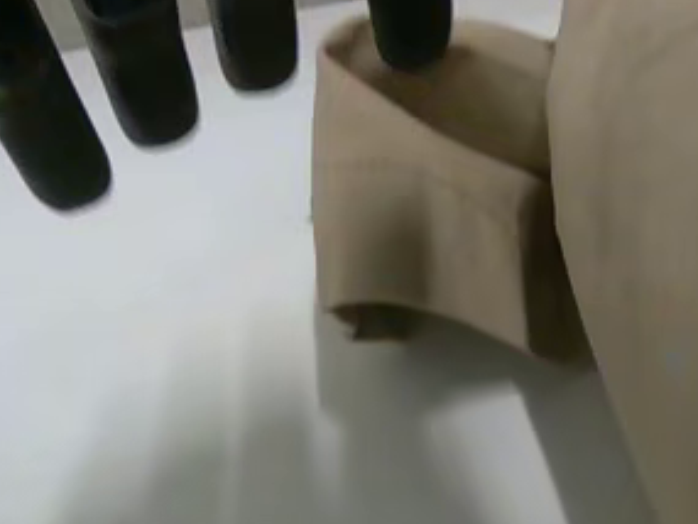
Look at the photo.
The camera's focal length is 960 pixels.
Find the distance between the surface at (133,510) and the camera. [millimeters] That's 212 millimeters.
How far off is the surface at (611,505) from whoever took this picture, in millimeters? 184 millimeters or so.
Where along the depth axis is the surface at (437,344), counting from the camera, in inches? 10.0 inches or so.
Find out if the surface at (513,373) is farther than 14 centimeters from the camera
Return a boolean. true
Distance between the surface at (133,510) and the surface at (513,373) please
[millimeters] Just about 95 millimeters.
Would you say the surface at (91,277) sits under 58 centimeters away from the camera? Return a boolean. true
